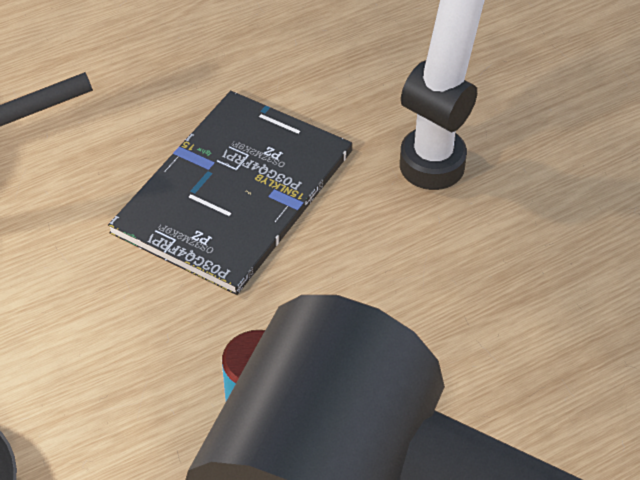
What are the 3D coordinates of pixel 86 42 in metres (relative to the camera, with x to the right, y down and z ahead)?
(-0.294, -0.249, 1.679)

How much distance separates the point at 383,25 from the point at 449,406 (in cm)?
57.4

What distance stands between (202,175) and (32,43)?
0.33 meters

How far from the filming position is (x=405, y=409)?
62.3 centimetres

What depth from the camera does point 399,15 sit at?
5.623 feet

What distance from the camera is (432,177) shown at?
150.1cm

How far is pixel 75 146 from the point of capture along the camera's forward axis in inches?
61.58

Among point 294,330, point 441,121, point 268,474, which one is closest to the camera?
point 268,474

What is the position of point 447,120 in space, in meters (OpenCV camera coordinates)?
(0.136, -0.128, 1.426)

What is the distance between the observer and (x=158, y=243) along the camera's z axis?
1452 mm

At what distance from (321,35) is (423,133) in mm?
278

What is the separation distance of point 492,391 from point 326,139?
378 mm

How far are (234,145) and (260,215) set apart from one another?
0.368 feet

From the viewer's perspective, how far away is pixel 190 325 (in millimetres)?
1400

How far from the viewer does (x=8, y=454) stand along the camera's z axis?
125.2 centimetres

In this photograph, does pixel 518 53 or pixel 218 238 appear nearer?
pixel 218 238

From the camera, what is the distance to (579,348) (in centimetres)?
138.2

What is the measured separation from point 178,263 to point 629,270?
49.0cm

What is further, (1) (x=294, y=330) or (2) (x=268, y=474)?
(1) (x=294, y=330)

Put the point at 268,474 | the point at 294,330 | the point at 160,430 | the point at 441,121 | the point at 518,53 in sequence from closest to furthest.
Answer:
the point at 268,474, the point at 294,330, the point at 160,430, the point at 441,121, the point at 518,53

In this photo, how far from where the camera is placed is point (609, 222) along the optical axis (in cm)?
149.2

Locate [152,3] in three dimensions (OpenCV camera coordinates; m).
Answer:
(-0.217, -0.307, 1.727)
